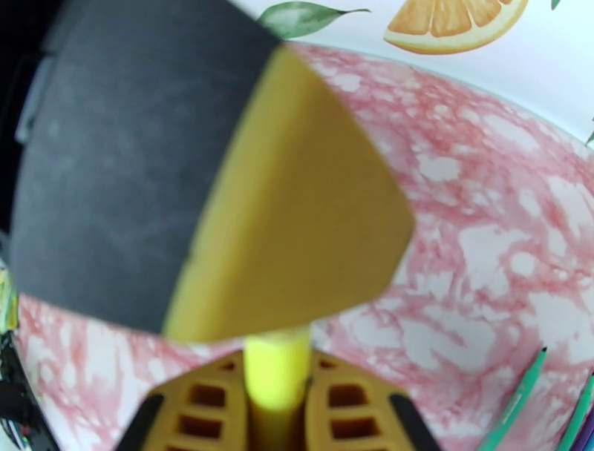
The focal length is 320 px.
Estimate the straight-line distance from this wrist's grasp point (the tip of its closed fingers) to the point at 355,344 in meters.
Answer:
0.157

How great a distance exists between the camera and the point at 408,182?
0.291 metres

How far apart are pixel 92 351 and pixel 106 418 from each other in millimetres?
81

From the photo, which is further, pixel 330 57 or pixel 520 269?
pixel 330 57

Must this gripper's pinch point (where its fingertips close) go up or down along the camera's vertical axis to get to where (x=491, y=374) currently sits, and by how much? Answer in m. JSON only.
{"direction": "down", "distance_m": 0.081}

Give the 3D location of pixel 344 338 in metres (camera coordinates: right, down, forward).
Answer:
(0.051, 0.100, 0.230)

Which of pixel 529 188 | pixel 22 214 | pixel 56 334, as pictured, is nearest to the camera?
pixel 22 214

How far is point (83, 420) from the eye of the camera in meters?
0.225

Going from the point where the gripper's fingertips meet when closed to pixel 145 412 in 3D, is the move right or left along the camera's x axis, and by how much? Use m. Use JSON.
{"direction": "left", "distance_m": 0.032}

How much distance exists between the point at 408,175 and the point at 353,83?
0.575 feet

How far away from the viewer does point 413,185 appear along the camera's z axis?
0.946 ft

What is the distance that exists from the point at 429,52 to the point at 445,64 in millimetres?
31

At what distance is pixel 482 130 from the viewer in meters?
0.301

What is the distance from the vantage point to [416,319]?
0.223 metres

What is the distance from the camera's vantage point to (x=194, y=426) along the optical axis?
5.8cm

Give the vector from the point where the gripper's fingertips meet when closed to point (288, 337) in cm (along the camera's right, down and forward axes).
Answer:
(-0.1, -2.4, -3.1)

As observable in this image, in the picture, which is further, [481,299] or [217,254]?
[481,299]

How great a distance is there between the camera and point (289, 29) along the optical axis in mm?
513

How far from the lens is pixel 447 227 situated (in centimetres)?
25.6

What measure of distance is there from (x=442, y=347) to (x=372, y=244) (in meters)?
0.225

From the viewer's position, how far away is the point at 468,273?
0.228 m

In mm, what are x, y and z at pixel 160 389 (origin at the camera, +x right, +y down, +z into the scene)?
(-30, 43, 63)

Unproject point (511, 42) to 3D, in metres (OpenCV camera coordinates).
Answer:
(0.308, -0.229, 0.266)

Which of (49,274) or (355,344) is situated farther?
(355,344)

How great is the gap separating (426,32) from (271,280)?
47.0cm

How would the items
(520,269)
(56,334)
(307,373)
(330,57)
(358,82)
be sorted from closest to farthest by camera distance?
(307,373), (520,269), (56,334), (358,82), (330,57)

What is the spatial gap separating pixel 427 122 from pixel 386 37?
0.604 feet
